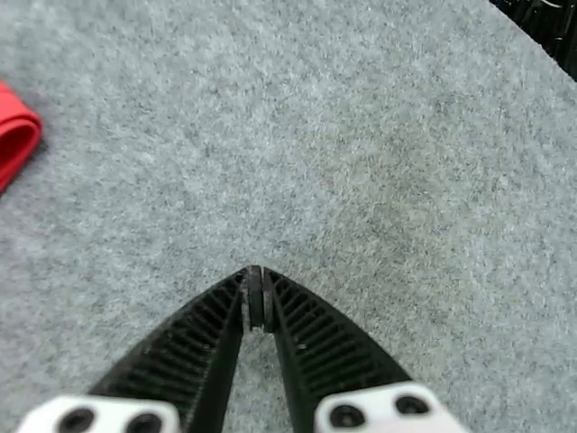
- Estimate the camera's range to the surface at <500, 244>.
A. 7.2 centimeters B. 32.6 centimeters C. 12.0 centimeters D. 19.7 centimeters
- D
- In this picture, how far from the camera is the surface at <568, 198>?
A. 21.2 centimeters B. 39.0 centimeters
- A
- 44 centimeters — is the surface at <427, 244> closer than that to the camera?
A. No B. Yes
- B
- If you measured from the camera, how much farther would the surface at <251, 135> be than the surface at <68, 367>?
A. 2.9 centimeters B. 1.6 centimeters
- A
